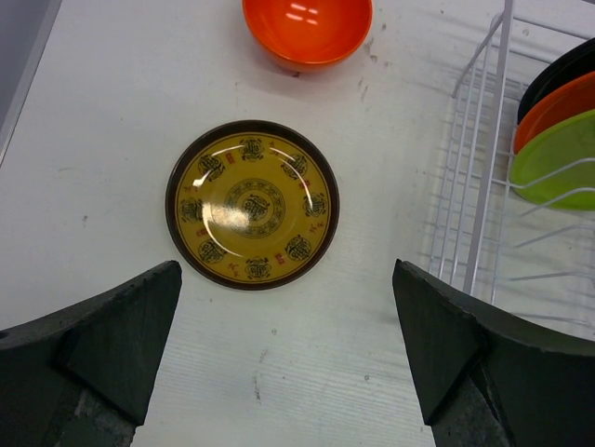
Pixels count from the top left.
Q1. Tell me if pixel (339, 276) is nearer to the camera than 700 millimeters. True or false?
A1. True.

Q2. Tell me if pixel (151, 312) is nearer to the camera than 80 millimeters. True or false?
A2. False.

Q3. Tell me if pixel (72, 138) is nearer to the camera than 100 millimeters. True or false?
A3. False.

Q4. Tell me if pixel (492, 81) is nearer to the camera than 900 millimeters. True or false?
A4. True.

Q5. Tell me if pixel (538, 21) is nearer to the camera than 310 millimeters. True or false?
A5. False.

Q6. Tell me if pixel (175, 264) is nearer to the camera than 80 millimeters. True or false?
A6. False.

